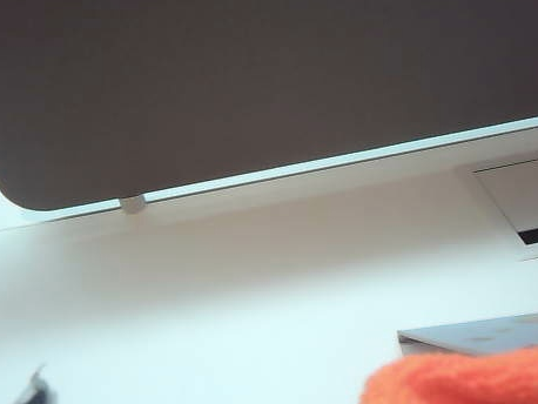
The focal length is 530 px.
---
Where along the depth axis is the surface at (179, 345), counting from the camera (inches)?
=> about 15.5 inches
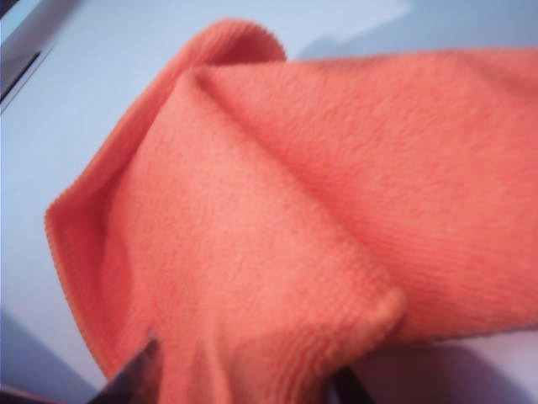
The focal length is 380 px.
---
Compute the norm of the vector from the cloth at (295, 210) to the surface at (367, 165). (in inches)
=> about 1.3 inches
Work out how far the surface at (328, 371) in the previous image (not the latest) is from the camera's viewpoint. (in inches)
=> about 14.5 inches
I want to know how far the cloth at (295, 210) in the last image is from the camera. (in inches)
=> about 3.8 inches
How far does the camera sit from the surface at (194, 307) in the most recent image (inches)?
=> about 4.8 inches
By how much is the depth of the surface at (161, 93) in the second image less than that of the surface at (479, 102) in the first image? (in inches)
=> 13.5 inches
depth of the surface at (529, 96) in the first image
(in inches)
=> about 19.4 inches
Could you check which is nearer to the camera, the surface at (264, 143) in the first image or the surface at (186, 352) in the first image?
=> the surface at (186, 352) in the first image
